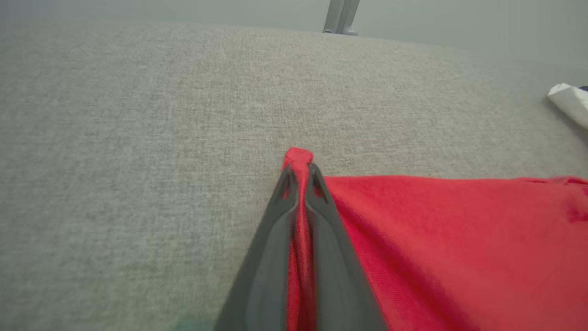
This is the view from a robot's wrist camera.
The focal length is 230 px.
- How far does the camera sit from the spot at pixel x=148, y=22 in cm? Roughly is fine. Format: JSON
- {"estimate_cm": 17}
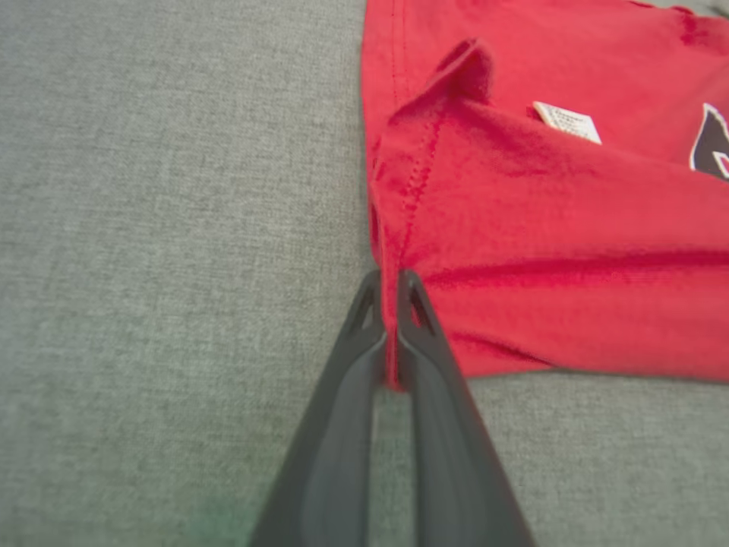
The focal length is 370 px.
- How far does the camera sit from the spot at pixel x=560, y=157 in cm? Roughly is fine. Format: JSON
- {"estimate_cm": 12}
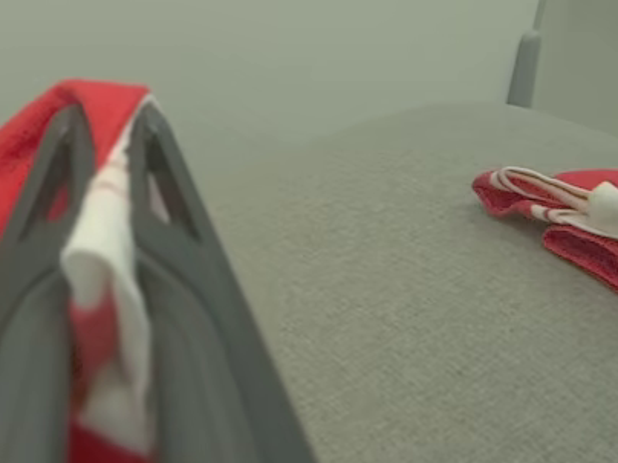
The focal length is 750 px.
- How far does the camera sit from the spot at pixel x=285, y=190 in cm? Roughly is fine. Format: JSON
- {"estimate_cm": 50}
